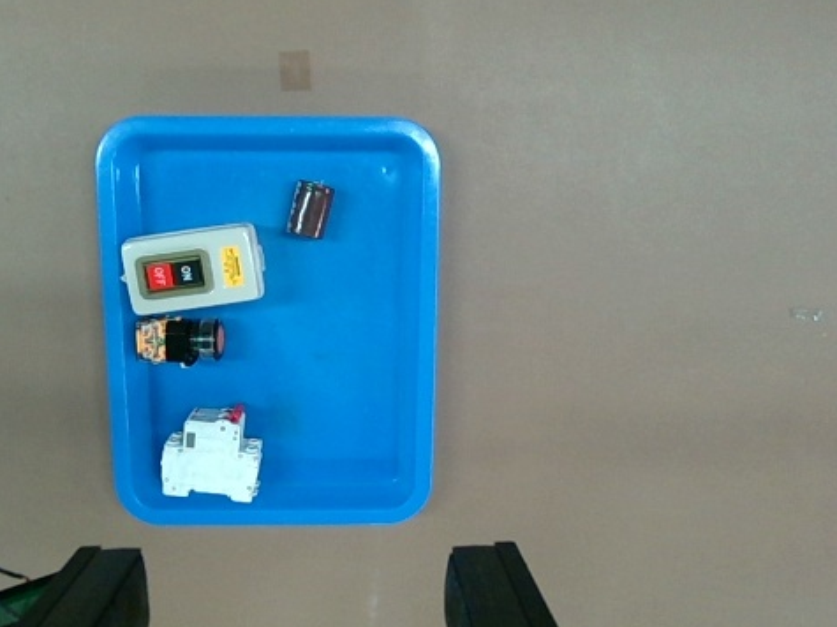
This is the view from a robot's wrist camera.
### Work out how much the end effector should move sideways and vertically to point at the yellow label. Measure in centimetres. No need to be exact.
7 to the left, 8 up

### Along the gripper's pointing direction, would the yellow label lie beyond a 80 cm advance? Reply YES or NO.
NO.

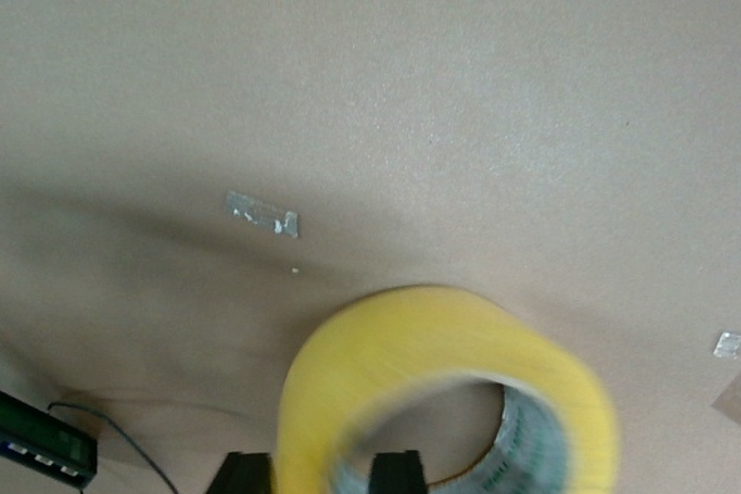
### Work out how much the end effector should move sideways and vertically to point at the tape at 402,342. Measure in centimetres. No need to be exact.
3 to the right, 5 up

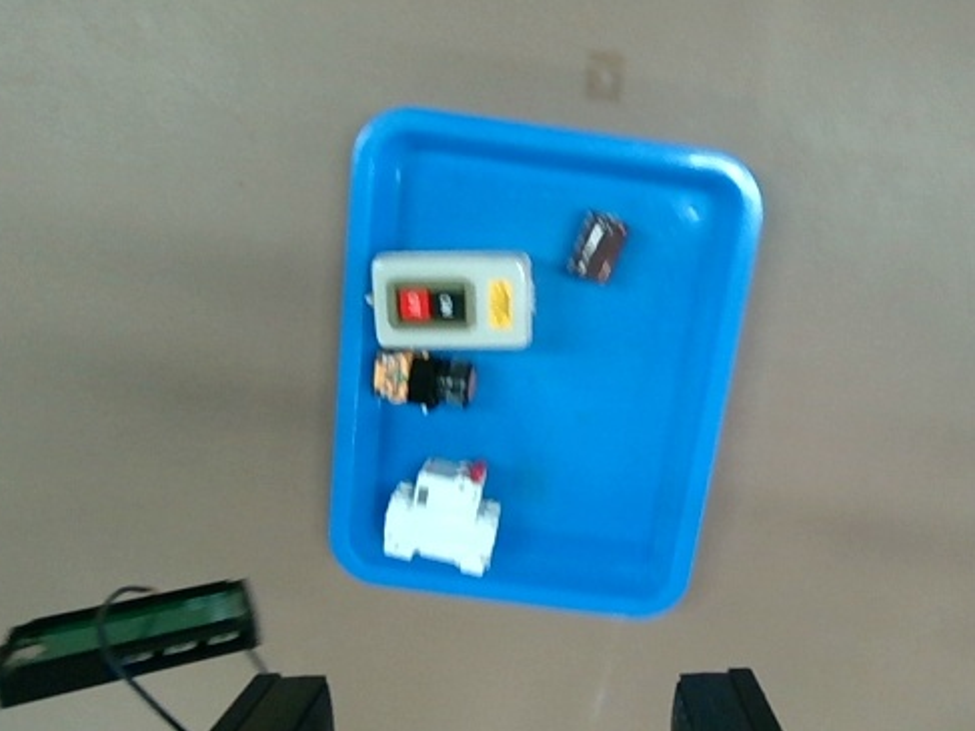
### Work out how much the end effector should move sideways and vertically to point at the yellow label. Measure in centimetres. No need to be exact.
2 to the left, 11 up

